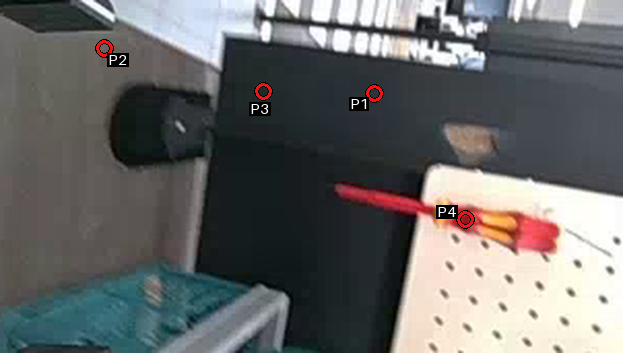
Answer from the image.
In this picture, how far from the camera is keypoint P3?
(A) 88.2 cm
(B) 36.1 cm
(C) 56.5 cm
C

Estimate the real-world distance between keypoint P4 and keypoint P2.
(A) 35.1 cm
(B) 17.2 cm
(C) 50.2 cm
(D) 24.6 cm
A

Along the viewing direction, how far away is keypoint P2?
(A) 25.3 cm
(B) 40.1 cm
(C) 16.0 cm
B

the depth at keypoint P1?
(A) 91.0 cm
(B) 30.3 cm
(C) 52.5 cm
C

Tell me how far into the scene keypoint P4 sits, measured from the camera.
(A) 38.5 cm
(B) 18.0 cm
A

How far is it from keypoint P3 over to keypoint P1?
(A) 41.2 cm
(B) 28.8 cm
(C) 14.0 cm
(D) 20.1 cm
C

